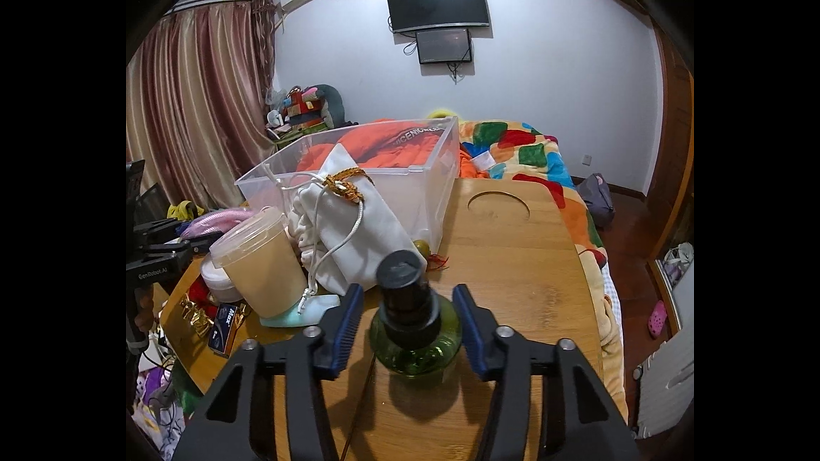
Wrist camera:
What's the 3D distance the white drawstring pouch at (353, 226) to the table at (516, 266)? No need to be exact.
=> 13 cm
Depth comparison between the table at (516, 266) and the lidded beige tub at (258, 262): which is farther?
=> The table
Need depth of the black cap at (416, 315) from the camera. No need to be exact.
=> 8 cm
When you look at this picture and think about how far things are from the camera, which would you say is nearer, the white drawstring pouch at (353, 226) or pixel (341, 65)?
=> The white drawstring pouch at (353, 226)
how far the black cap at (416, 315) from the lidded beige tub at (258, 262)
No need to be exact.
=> 10 cm
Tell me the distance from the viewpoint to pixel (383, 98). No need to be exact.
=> 157 cm
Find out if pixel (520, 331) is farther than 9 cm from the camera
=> Yes
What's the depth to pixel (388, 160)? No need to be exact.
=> 29 cm
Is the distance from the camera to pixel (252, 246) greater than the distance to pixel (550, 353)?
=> Yes
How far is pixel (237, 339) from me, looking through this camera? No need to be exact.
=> 13 cm
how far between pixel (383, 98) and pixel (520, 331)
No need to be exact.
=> 191 cm
